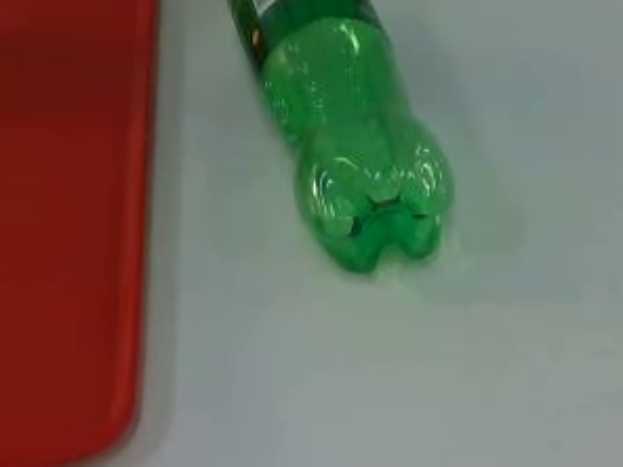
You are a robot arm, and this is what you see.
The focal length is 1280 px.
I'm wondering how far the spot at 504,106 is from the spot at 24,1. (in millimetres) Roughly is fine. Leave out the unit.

249

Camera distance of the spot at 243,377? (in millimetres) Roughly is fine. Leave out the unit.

485

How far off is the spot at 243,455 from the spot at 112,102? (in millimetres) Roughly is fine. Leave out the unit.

209

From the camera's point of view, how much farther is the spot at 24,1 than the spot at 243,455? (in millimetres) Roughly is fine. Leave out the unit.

201

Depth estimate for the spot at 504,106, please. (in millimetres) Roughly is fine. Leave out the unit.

583

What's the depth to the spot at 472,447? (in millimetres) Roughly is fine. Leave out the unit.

454

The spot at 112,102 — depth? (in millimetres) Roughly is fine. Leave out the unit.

600

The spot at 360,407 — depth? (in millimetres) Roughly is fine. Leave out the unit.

471

